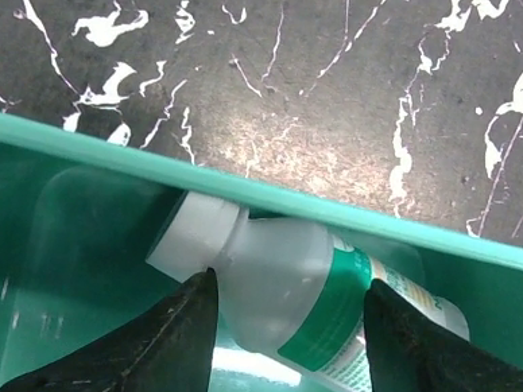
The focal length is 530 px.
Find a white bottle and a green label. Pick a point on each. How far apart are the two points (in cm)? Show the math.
White bottle: at (294, 282), depth ≈ 14.1 cm
Green label: at (329, 325), depth ≈ 14.2 cm
Offset in the image plane ≈ 1.5 cm
Depth offset = 14.2 - 14.1 = 0.1 cm
Total distance = sqrt(offset in the image plane^2 + depth offset^2) = sqrt(1.5^2 + 0.1^2) = 1.5 cm
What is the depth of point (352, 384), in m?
0.15
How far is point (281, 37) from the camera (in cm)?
18.3
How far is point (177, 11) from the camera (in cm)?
17.4
